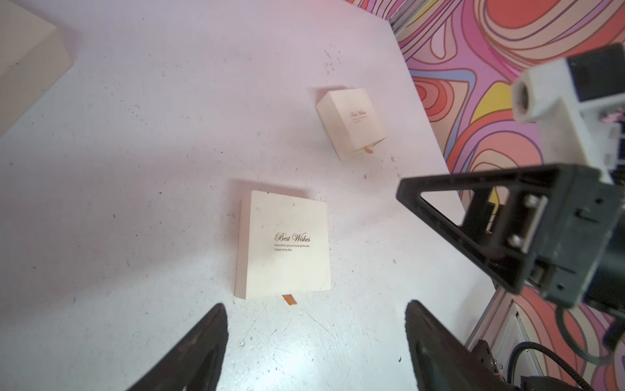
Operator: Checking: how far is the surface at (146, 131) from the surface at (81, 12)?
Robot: approximately 119 mm
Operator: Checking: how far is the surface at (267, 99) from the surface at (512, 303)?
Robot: approximately 708 mm
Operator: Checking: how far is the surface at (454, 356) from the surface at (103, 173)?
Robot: approximately 252 mm
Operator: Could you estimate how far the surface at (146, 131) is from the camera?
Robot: approximately 206 mm
